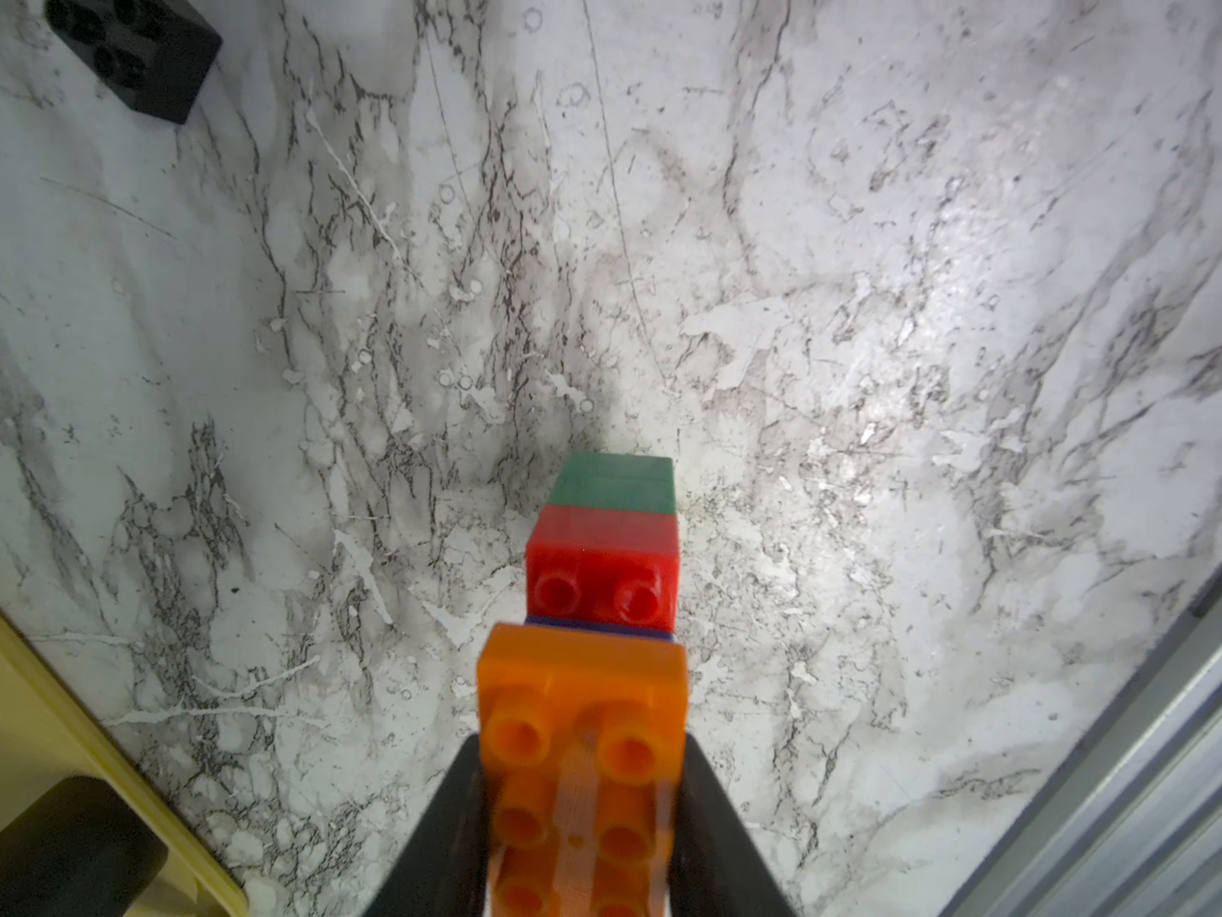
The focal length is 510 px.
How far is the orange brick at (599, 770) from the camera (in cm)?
7.6
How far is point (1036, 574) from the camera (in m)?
0.177
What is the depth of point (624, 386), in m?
0.167
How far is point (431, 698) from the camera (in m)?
0.225
